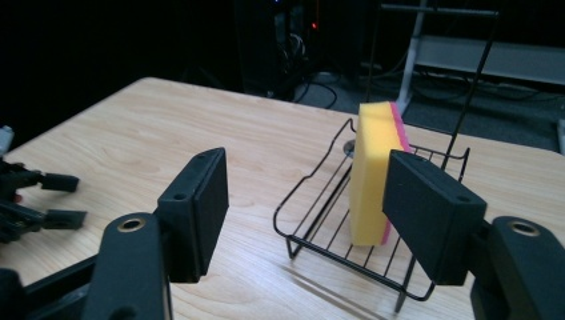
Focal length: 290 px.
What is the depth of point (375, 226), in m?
0.243
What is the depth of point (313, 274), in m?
0.285
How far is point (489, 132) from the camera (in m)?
1.422
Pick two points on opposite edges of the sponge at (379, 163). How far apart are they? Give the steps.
Actual size ≈ 12.7 cm
Edges: (369, 246), (388, 101)
Size in pixels = √((388 − 369)² + (246 − 101)²) = 146 px
